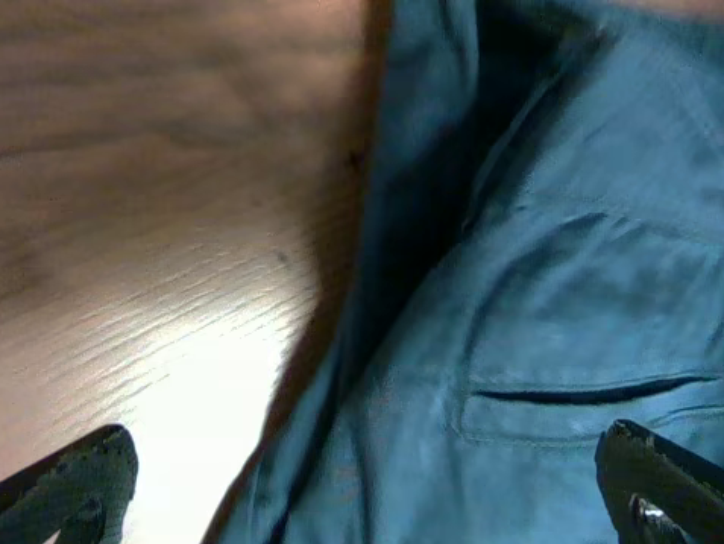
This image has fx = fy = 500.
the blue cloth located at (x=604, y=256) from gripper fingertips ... 14.8 cm
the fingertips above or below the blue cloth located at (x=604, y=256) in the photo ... below
